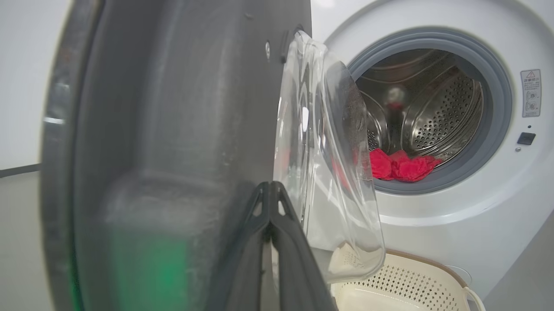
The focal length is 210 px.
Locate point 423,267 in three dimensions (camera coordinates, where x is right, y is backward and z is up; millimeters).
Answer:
(351, -492, -285)

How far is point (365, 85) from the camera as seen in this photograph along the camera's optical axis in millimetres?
705

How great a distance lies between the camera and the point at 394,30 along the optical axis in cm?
35.1

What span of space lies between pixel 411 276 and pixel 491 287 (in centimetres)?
17.4

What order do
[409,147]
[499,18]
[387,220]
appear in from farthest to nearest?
[409,147] → [387,220] → [499,18]

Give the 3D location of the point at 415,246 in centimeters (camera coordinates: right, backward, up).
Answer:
(33.2, -49.4, -23.4)

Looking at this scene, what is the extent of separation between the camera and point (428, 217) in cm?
46.7

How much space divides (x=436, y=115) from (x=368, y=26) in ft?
1.48

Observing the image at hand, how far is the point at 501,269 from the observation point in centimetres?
43.0

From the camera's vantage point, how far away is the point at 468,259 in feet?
1.49

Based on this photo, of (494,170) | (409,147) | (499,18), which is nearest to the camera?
(499,18)

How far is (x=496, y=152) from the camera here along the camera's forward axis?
370mm

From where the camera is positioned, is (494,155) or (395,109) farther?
(395,109)

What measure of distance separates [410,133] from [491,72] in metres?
0.40

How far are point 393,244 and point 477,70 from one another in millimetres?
411

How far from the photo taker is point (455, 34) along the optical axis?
1.056 feet

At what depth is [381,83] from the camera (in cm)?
68.9

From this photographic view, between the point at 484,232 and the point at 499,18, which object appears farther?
the point at 484,232

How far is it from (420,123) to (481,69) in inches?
14.96

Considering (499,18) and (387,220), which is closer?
(499,18)

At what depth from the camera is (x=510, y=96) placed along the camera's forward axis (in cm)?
32.6

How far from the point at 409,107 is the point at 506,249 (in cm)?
44.7

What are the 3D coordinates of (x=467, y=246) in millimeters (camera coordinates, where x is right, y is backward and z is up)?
(419, -444, -214)
